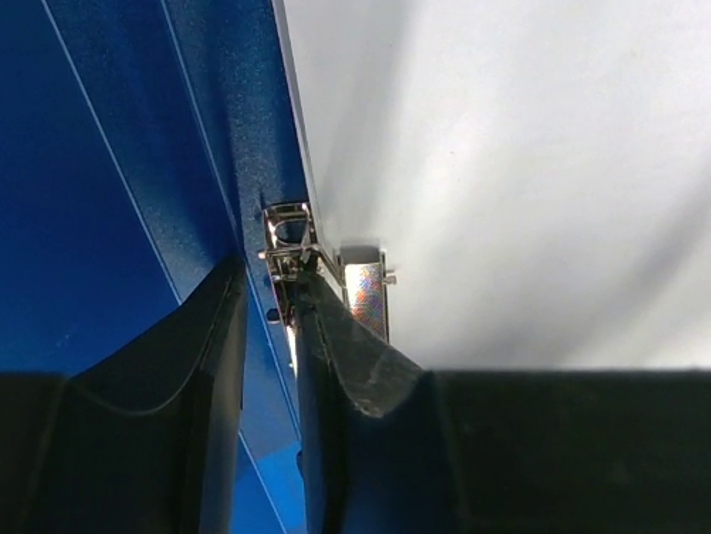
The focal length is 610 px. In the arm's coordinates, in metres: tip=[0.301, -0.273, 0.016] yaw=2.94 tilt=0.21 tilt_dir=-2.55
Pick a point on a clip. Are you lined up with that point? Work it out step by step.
Clip: at (290, 244)
Spot straight below the gripper: (273, 278)
Gap right in the picture ~ 0.003 m
Gap up in the picture ~ 0.015 m
Picture right, in the arm's axes = (cos(yaw), sin(yaw)) = (cos(2.94), sin(2.94)) = (-0.980, 0.200)
Picture up, in the arm's axes = (-sin(yaw), cos(yaw)) = (-0.200, -0.980)
Move = gap right * picture right + gap up * picture up = 0.003 * (-0.980, 0.200) + 0.015 * (-0.200, -0.980) = (-0.006, -0.014) m
Goal = tip + move = (0.301, -0.273) + (-0.006, -0.014) = (0.295, -0.287) m
Length of the move = sqrt((-0.006)**2 + (-0.014)**2) = 0.015 m
Lined up (within 0.02 m)? 0.015 < 0.02, so yes
